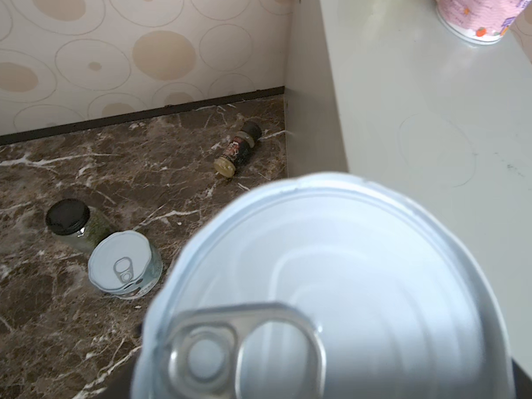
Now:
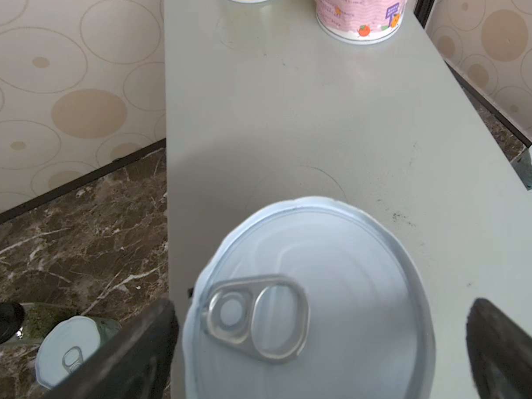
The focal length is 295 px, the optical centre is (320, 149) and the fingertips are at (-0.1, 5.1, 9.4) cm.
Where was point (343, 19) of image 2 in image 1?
[468, 18]
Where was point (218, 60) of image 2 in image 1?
[363, 24]
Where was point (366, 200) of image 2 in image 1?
[487, 151]
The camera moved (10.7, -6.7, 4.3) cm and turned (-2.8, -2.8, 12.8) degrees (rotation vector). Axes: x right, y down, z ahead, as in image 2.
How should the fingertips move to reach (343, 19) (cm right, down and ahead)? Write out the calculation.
Same point in image 1: (468, 18)
Lens distortion: small
Without the rotation = (468, 18) rotated by (2.8, 2.8, -12.8) degrees = (454, -36)
Disparity in x = 454 - 343 = 111 px
Pixels from centre = 454 - 320 = 134 px
Depth = (focal length * move right - pixels from centre * move ahead) / disparity = (295 * 10.7 - 134 * 4.3) / 111 = (3156.5 - 576.2) / 111 = 2580.3 / 111 = 23.2 cm
Right of the camera: about 1.8 cm
Down from the camera: about -9.5 cm
From the fingertips = (right, down, depth) - fingertips = (1.8, -9.5, 23.2) - (-0.1, 5.1, 9.4) = (1.9, -14.6, 13.8) cm
Is that point where the fingertips would close? no
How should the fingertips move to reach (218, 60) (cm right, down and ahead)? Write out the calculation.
Same point in image 1: (363, 24)
Lens distortion: small
Without the rotation = (363, 24) rotated by (2.8, 2.8, -12.8) degrees = (348, -2)
Disparity in x = 348 - 218 = 130 px
Pixels from centre = 348 - 320 = 28 px
Depth = (focal length * move right - pixels from centre * move ahead) / disparity = (295 * 10.7 - 28 * 4.3) / 130 = (3156.5 - 120.4) / 130 = 3036.1 / 130 = 23.4 cm
Right of the camera: about -8.1 cm
Down from the camera: about -6.6 cm
From the fingertips = (right, down, depth) - fingertips = (-8.1, -6.6, 23.4) - (-0.1, 5.1, 9.4) = (-8.0, -11.7, 14.0) cm
Is that point where the fingertips would close? no
